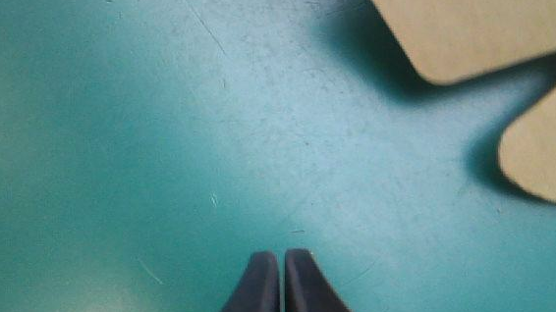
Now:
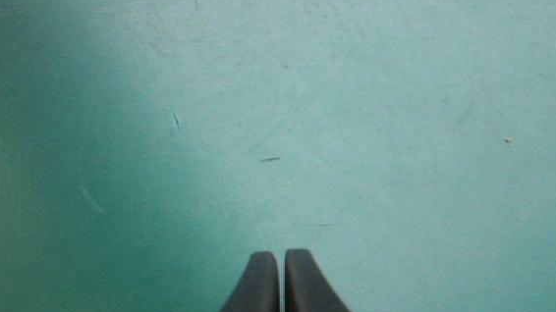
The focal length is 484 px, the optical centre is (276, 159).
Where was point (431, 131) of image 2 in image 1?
[434, 203]
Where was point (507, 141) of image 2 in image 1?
[499, 212]
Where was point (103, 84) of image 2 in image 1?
[148, 164]
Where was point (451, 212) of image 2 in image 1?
[448, 276]
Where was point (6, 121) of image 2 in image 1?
[68, 201]
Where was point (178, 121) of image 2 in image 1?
[215, 197]
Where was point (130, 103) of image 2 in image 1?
[172, 182]
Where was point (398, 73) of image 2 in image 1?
[406, 148]
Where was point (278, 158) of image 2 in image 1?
[302, 230]
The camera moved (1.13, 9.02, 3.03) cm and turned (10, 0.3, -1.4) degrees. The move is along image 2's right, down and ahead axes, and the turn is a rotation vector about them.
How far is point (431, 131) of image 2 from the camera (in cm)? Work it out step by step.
Match in image 1: (434, 203)
Lens distortion: small
Corrected for the turn = (434, 203) rotated by (-10, -0.3, 1.4) degrees = (434, 294)
Parallax in y = 294 - 131 = 163 px
Pixels from centre = 294 - 159 = 135 px
Depth = (focal length * move down - pixels from centre * move ahead) / parallax = (484 * 9.02 - 135 * 3.03) / 163 = (4365.68 - 409.05) / 163 = 3956.63 / 163 = 24.3 cm
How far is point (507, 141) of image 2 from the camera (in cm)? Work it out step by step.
Match in image 1: (499, 212)
Lens distortion: small
Corrected for the turn = (499, 212) rotated by (-10, -0.3, 1.4) degrees = (502, 306)
Parallax in y = 306 - 141 = 165 px
Pixels from centre = 306 - 159 = 147 px
Depth = (focal length * move down - pixels from centre * move ahead) / parallax = (484 * 9.02 - 147 * 3.03) / 165 = (4365.68 - 445.41) / 165 = 3920.27 / 165 = 23.8 cm
